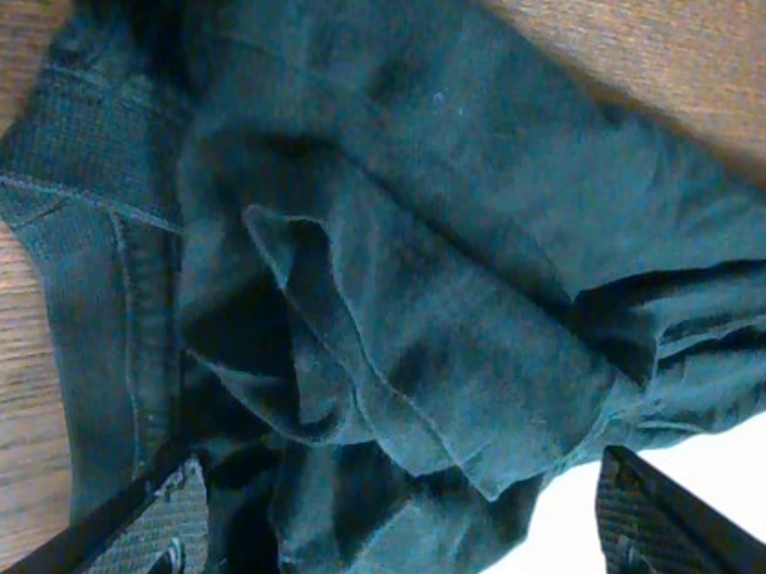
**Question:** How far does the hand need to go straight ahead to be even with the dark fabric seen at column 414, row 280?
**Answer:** Still 0.046 m.

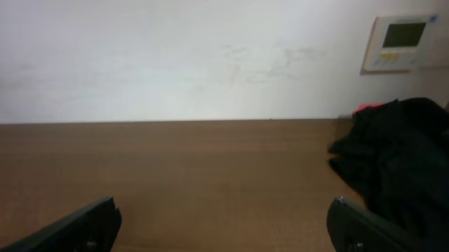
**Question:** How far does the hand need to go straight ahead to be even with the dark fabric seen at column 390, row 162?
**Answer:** Still 0.261 m.

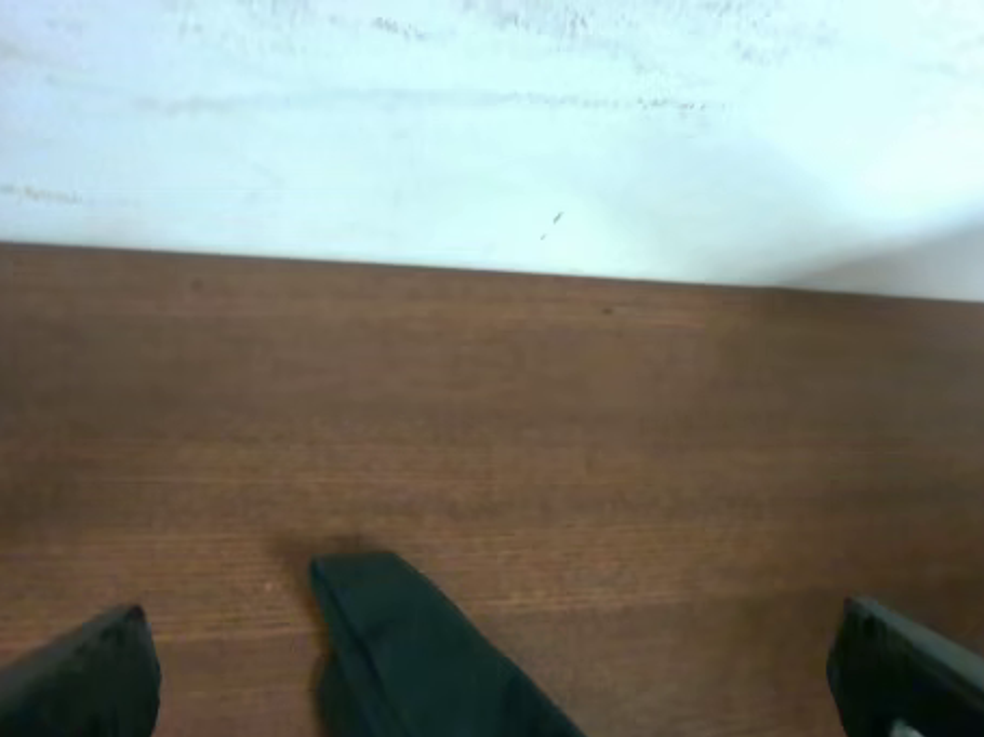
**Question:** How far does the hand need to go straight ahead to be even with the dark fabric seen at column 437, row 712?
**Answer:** Still 0.078 m.

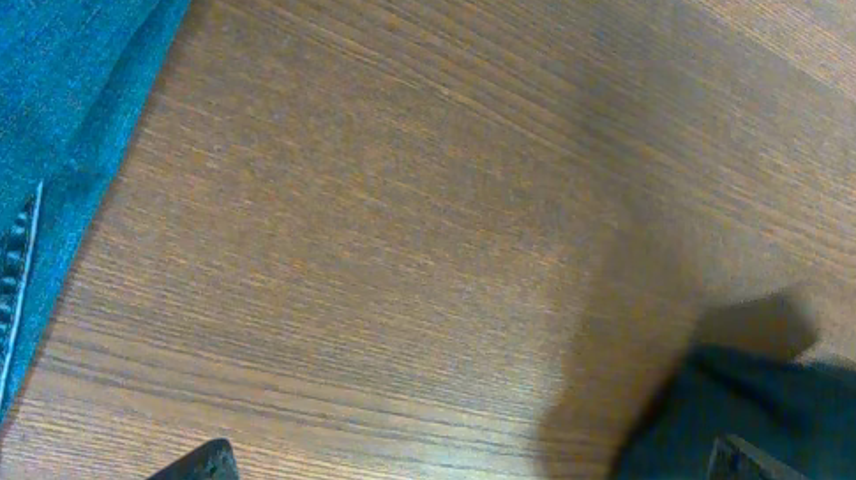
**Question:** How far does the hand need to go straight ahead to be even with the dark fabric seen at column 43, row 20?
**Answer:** Still 0.135 m.

